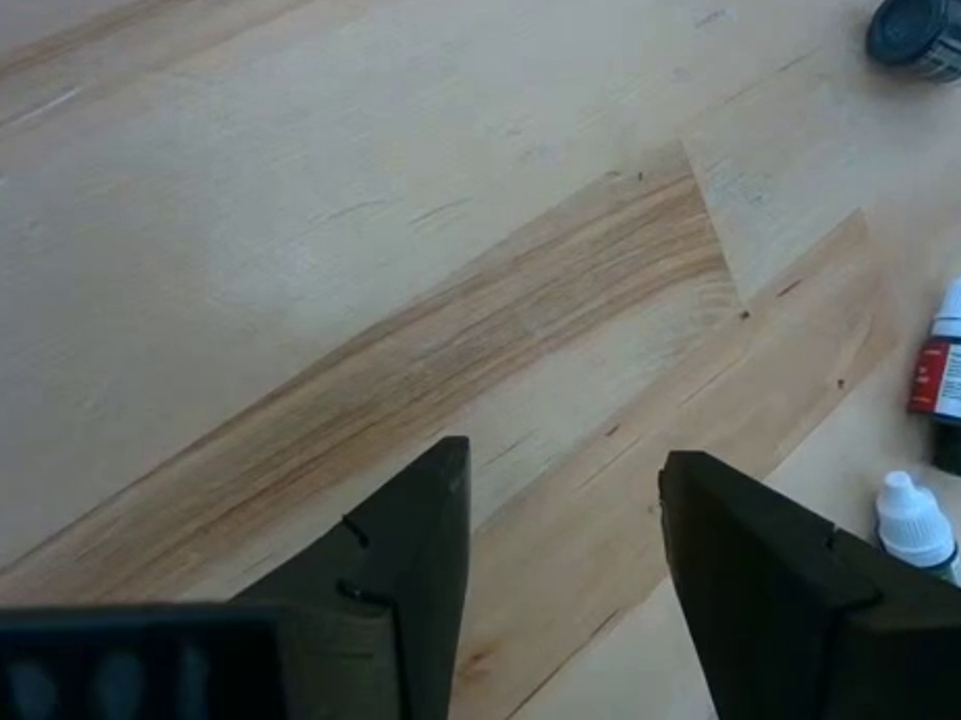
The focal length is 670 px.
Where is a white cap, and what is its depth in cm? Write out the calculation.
Position in the image: (914, 523)
Opposite edges: (884, 479), (934, 565)
Span in pixels = √((934 - 884)² + (565 - 479)²) = 99 px
Real span ≈ 2.6 cm
Depth = focal length · real span / span in pixels = 670 · 2.6 / 99 = 17.6 cm
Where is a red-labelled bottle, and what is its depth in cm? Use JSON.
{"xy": [955, 374], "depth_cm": 18.0}
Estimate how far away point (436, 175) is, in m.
0.115
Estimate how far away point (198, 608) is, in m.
0.036
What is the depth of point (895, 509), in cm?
18.0
